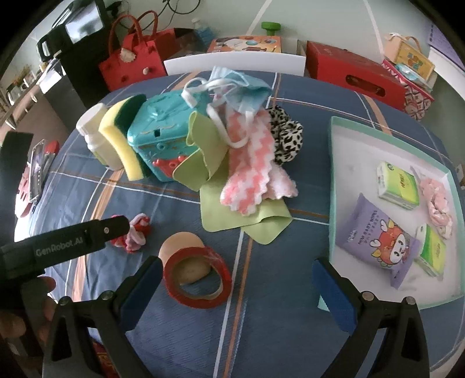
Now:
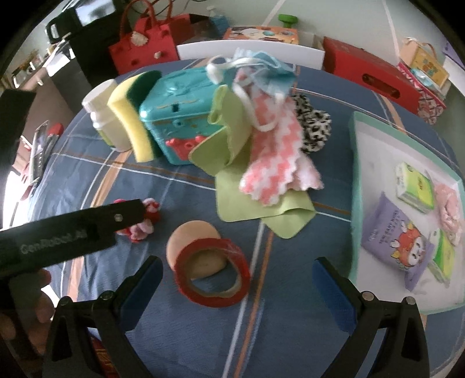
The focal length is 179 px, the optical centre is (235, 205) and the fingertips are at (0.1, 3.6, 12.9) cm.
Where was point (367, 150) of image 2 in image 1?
[345, 153]
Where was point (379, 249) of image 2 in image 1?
[359, 249]
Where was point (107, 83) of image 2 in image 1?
[97, 107]
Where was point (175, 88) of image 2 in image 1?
[156, 114]
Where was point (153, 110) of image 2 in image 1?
[138, 136]
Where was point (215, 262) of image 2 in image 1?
[200, 268]
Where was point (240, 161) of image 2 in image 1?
[220, 175]
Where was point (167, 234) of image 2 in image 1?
[158, 245]
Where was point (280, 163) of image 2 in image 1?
[254, 176]
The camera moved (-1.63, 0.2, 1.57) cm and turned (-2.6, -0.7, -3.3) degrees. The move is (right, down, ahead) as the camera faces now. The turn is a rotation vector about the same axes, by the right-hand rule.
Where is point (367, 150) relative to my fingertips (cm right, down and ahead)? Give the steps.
In image 1: (345, 153)
Lens distortion: too large to triangulate
Depth ~ 17.7 cm
Right of the camera ~ 17.0 cm
Down from the camera ~ -7.1 cm
From the fingertips = (right, down, depth) - fingertips = (17.0, -7.1, 17.7) - (0.1, 3.6, 12.9) = (16.9, -10.7, 4.8) cm
Is that point where the fingertips would close? no
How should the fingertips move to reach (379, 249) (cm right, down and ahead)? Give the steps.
In image 1: (359, 249)
Lens distortion: too large to triangulate
Depth ~ 12.2 cm
Right of the camera ~ 13.3 cm
Down from the camera ~ 4.1 cm
From the fingertips = (right, down, depth) - fingertips = (13.3, 4.1, 12.2) - (0.1, 3.6, 12.9) = (13.2, 0.5, -0.7) cm
Is that point where the fingertips would close? no
